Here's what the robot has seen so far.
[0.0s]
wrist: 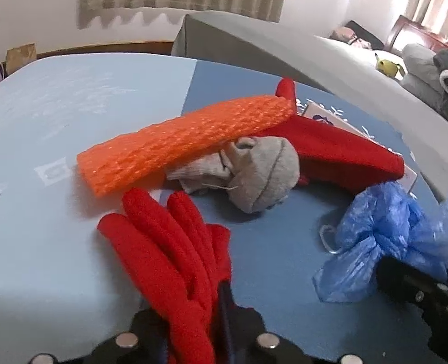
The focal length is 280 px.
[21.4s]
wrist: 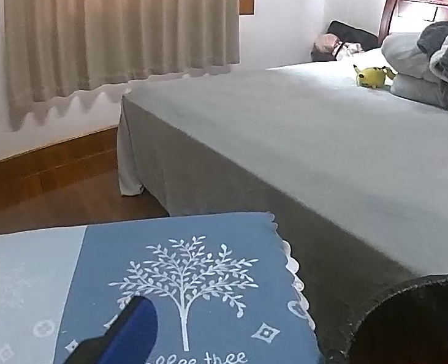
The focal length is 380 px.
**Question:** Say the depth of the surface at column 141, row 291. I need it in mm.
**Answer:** about 484 mm

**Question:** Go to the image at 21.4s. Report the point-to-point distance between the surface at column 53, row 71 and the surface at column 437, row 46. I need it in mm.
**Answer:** about 1969 mm

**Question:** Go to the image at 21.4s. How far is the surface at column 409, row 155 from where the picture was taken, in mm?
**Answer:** about 935 mm

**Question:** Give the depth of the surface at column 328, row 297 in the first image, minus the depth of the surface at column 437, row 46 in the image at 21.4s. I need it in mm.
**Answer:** -1195 mm

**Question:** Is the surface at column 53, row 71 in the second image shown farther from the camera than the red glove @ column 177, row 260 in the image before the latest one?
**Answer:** yes

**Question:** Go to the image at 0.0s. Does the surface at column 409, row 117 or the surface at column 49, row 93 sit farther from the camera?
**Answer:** the surface at column 409, row 117

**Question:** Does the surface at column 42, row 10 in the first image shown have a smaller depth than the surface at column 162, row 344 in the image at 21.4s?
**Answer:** no

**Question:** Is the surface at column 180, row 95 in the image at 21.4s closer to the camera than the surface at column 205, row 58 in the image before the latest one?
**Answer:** no

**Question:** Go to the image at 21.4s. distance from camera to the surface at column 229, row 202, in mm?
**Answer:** about 1097 mm

